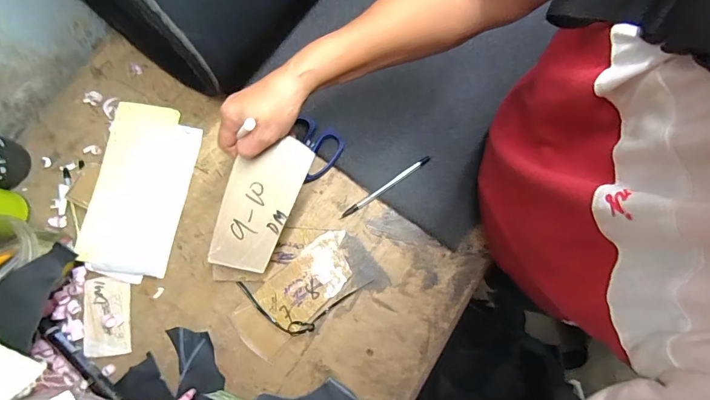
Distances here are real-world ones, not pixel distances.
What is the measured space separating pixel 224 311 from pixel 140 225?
0.512 feet

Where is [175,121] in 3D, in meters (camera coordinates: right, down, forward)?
(-0.244, -0.107, 0.517)

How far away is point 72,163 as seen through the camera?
0.504m

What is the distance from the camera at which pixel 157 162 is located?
19.94 inches

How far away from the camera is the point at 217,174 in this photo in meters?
0.506

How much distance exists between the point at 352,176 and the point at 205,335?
0.268 meters

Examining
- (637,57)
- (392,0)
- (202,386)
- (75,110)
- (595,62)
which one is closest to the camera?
(637,57)

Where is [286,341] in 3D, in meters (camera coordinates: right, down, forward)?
(-0.083, 0.172, 0.460)

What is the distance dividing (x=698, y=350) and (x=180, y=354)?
47.6 cm

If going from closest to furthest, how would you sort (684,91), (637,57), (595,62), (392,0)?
(684,91), (637,57), (595,62), (392,0)

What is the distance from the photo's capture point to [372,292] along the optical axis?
47.5cm

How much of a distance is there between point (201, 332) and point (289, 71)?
0.326 meters

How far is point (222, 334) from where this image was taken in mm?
462

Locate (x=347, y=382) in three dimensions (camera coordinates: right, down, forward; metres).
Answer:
(-0.009, 0.217, 0.450)

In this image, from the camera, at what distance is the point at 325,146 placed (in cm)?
50.6

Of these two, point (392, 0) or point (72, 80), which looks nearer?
point (392, 0)

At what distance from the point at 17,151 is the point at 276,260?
0.371 meters

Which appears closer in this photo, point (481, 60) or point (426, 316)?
point (426, 316)

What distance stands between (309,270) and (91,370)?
10.95 inches

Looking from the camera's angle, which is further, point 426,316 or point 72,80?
point 72,80

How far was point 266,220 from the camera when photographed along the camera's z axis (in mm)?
407

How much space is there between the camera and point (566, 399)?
61.9 centimetres

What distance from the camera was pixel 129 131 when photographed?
0.505 meters
